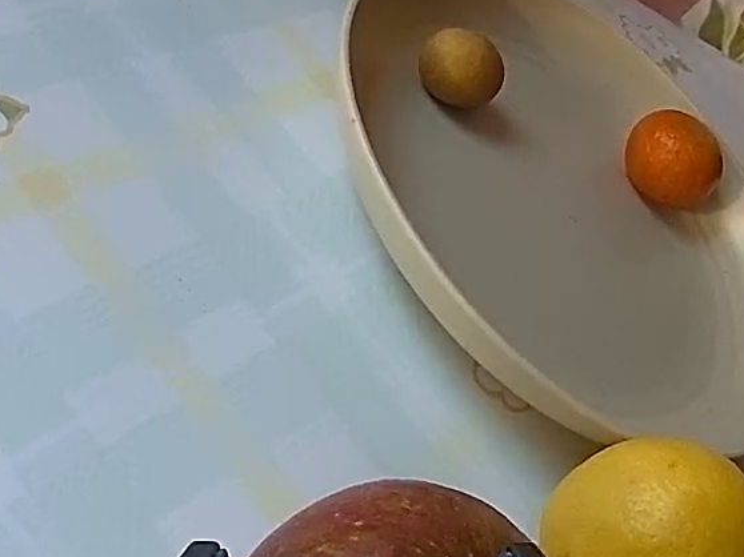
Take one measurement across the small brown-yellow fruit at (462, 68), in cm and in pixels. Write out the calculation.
True size ≈ 2.7 cm
Endpoints: (419, 68), (503, 68)
Apparent size = 503 - 419 = 84 px
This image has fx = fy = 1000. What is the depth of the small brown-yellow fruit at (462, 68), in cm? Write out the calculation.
Distance = focal length · true size / apparent size = 1000 · 2.7 / 84 = 32.1 cm
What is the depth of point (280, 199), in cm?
26.8
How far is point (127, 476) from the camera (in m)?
0.20
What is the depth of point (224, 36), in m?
0.29
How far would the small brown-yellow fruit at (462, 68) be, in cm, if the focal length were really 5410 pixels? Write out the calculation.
Distance = focal length · true size / apparent size = 5410 · 2.7 / 84 = 173.9 cm
